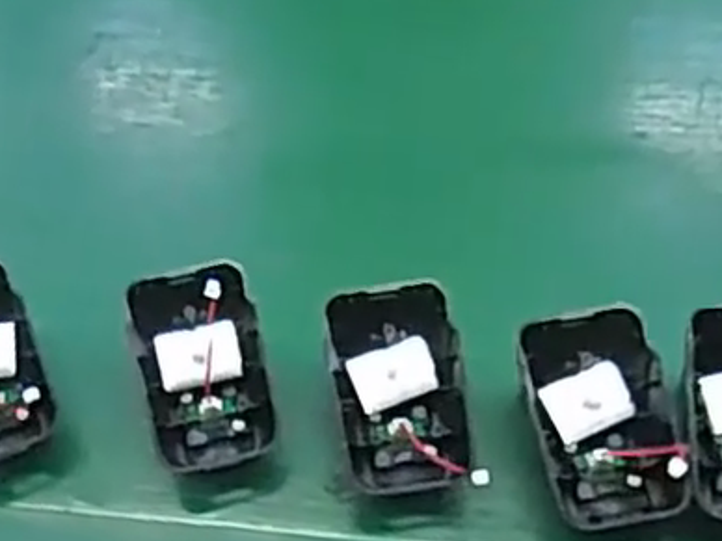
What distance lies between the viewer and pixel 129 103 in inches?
21.68

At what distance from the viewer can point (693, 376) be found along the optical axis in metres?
0.394

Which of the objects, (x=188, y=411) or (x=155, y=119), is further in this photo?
(x=155, y=119)

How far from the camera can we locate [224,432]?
15.79 inches

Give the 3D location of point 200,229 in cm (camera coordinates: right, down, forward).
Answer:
(-7.7, -2.0, 55.3)

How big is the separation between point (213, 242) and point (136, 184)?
45 mm

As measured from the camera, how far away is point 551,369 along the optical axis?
0.391 m

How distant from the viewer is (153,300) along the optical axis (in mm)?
404

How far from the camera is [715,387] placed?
399mm

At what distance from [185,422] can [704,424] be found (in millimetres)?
173

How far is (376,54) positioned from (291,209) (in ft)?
0.312

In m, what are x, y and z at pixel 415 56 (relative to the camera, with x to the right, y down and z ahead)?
(0.028, -0.109, 0.602)

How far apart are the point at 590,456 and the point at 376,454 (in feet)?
0.230

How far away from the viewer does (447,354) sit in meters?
0.400

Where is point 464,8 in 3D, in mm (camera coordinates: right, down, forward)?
(53, -136, 612)

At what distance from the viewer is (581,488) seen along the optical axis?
0.389 metres

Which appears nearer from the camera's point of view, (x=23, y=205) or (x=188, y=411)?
(x=188, y=411)

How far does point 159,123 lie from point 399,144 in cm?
12.0

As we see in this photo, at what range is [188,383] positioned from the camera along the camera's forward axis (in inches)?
15.96

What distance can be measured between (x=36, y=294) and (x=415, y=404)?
7.93 inches
